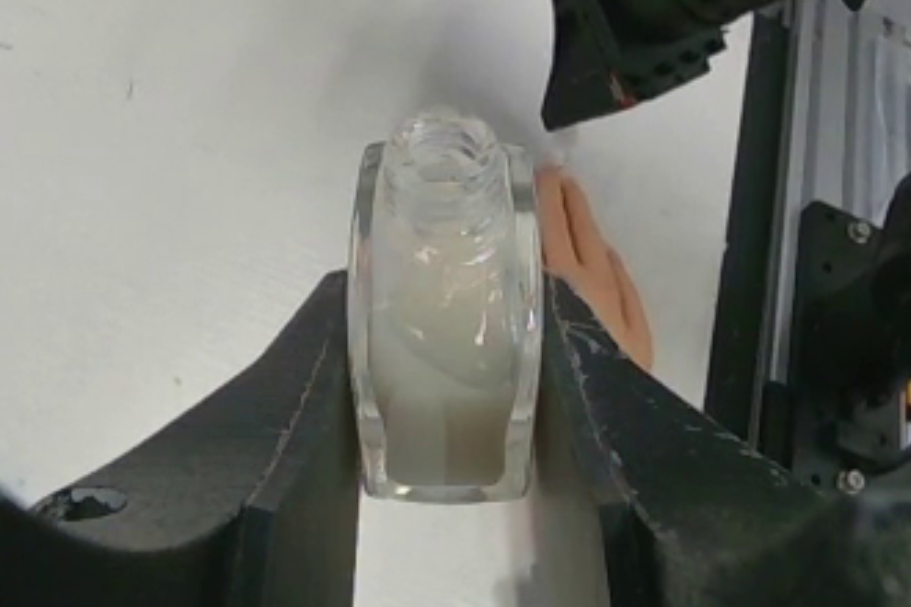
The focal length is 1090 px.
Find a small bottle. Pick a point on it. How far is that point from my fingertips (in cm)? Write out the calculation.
Where the fingertips would meet: pixel (449, 296), depth: about 14.9 cm
Small bottle: pixel (445, 238), depth: about 11.7 cm
Forward = object depth - fingertip depth = 11.7 - 14.9 = -3.2 cm
Right of the fingertips: about 0.0 cm
Down from the fingertips: about -1.0 cm
Distance = sqrt(forward^2 + right^2 + down^2) = sqrt((-3.2)^2 + 0.0^2 + (-1.0)^2) = 3.4 cm
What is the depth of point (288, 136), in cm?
57.8
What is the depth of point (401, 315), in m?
0.116
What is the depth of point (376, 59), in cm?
62.6
